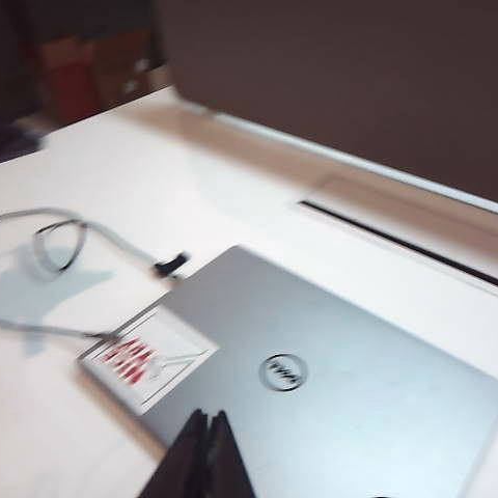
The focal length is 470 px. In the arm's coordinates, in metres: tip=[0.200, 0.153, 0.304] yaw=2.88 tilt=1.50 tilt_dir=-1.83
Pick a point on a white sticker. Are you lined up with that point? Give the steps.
White sticker: at (161, 350)
Where the gripper would land if it went straight down: below the image
Error right in the image ~ -0.089 m
Error up in the image ~ 0.250 m
Image right, in the arm's axes = (cos(yaw), sin(yaw)) = (cos(2.88), sin(2.88)) = (-0.966, 0.259)
Image up, in the arm's axes = (-sin(yaw), cos(yaw)) = (-0.259, -0.966)
Move = error right * image right + error up * image up = -0.089 * (-0.966, 0.259) + 0.250 * (-0.259, -0.966) = (0.021, -0.265) m
Goal = tip + move = (0.200, 0.153) + (0.021, -0.265) = (0.221, -0.112) m
Distance to move = sqrt(0.021**2 + (-0.265)**2) = 0.266 m
Lined up (within 0.02 m)? 0.266 >= 0.02, so no
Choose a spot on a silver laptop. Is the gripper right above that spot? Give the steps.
Silver laptop: at (343, 405)
Where the gripper would land if it went straight down: below the image
Error right in the image ~ 0.078 m
Error up in the image ~ 0.193 m
Image right, in the arm's axes = (cos(yaw), sin(yaw)) = (cos(2.88), sin(2.88)) = (-0.966, 0.259)
Image up, in the arm's axes = (-sin(yaw), cos(yaw)) = (-0.259, -0.966)
Move = error right * image right + error up * image up = 0.078 * (-0.966, 0.259) + 0.193 * (-0.259, -0.966) = (-0.125, -0.166) m
Goal = tip + move = (0.200, 0.153) + (-0.125, -0.166) = (0.075, -0.013) m
Distance to move = sqrt((-0.125)**2 + (-0.166)**2) = 0.208 m
Lined up (within 0.02 m)? 0.208 >= 0.02, so no
